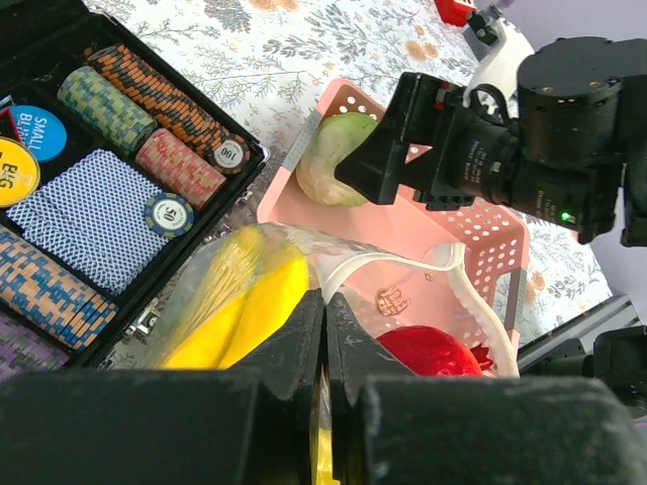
Relative to the camera, point [30, 439] sits at a depth of 3cm.
From the camera, point [276, 59] is more distant than point [172, 151] by 16cm.
The camera sees point [494, 143] at a depth of 31cm.
Measured in 3D, the distance from point [327, 292] to point [276, 59] is 46cm.
Between point [327, 292] and point [274, 130], the one that lies farther from the camera is point [274, 130].
From the lens, point [239, 133] is about 42cm away.
